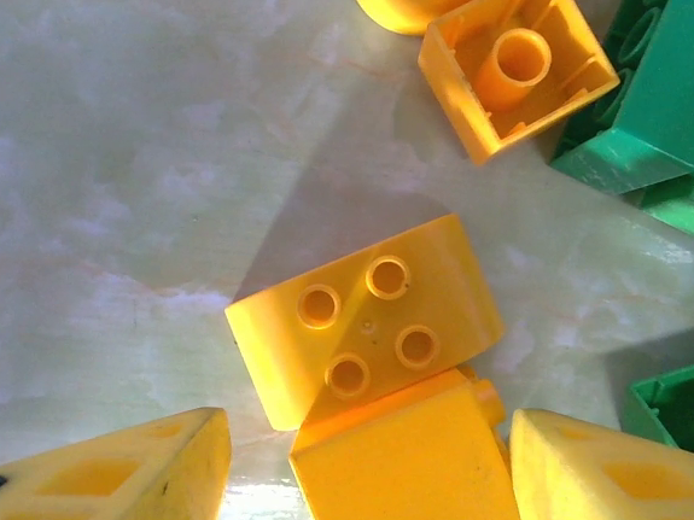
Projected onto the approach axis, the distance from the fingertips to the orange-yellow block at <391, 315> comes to 0.6 in.
